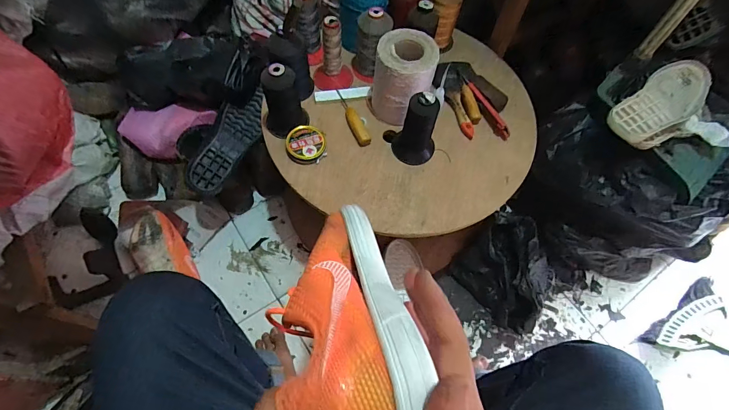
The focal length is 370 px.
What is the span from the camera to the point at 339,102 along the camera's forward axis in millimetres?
730

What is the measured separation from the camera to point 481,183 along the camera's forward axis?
67.1 centimetres

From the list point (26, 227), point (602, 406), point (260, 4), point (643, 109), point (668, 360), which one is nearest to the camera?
point (602, 406)

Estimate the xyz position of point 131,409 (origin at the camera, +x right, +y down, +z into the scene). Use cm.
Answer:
(-25.2, 22.2, 40.3)

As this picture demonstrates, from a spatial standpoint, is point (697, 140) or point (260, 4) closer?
point (697, 140)

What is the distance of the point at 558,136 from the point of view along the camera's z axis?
79.9 centimetres

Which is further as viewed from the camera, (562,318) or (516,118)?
(562,318)

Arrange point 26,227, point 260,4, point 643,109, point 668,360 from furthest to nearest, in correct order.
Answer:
point 260,4
point 668,360
point 643,109
point 26,227

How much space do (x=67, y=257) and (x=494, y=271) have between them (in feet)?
3.283

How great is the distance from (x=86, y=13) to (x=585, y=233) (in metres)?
1.231

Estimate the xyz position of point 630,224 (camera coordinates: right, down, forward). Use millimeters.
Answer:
(560, 41, 785)

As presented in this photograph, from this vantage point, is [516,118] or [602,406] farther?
[516,118]

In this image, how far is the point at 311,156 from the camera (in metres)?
0.663

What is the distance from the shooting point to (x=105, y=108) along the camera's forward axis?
982mm

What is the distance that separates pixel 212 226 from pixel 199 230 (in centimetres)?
3.2

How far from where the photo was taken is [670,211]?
67.8 cm

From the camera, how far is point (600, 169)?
2.430 feet

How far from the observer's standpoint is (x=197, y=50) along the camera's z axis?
2.936ft

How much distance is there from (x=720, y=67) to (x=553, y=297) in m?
0.626

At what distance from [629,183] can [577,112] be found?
175mm

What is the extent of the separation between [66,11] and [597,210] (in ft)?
4.128

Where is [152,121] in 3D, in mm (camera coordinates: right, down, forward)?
(-524, -207, 921)

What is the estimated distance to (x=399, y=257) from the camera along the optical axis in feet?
2.988
